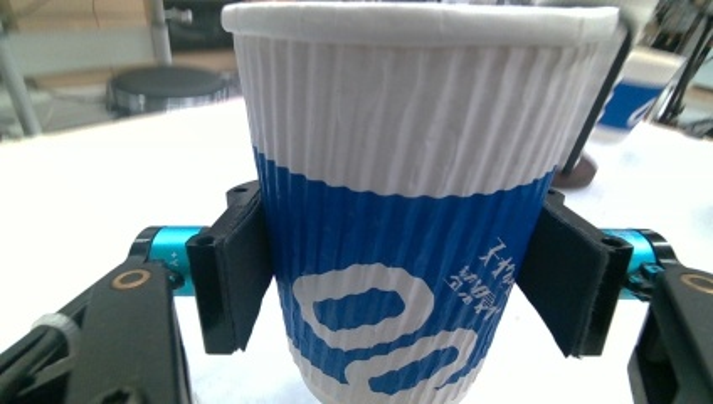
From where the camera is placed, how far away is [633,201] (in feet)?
0.964

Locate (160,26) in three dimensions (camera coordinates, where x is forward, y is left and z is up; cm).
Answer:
(156.0, 84.1, 75.2)

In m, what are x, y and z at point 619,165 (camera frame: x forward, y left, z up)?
(0.358, -0.262, 0.034)

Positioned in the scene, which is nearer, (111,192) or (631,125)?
(111,192)

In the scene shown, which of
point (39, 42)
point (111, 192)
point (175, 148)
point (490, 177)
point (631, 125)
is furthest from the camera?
point (39, 42)

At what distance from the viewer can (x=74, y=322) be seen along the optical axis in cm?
6.2

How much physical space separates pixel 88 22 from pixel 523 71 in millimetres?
2056

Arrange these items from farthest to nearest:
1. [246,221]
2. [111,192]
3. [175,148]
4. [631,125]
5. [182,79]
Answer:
[182,79] → [631,125] → [175,148] → [111,192] → [246,221]

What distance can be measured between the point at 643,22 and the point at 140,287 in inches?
12.79

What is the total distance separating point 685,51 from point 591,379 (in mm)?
1921

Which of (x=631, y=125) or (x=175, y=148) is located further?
(x=631, y=125)

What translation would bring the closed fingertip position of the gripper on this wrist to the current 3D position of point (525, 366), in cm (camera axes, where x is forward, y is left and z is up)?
(3.8, -6.0, -6.2)

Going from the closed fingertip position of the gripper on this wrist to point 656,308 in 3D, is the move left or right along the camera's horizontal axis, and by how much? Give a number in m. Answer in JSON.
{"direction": "right", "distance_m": 0.040}

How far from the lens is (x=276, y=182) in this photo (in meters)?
0.072

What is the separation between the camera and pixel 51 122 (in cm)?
155.0

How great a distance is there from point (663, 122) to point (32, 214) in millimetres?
2030

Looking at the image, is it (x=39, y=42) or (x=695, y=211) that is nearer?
(x=695, y=211)

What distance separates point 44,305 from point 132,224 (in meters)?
0.056

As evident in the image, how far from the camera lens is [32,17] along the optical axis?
57.68 inches

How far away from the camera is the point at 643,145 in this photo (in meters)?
0.421

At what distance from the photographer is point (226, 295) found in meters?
0.073

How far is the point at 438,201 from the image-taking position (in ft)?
0.192

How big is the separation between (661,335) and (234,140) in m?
0.289

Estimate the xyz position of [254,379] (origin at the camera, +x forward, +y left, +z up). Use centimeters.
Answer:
(13.1, 3.6, -6.5)

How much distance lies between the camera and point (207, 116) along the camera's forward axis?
1.081 ft

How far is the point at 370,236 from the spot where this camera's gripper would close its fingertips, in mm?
50

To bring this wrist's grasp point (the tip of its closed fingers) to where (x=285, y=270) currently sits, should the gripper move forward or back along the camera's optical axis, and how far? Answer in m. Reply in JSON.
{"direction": "back", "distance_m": 0.030}
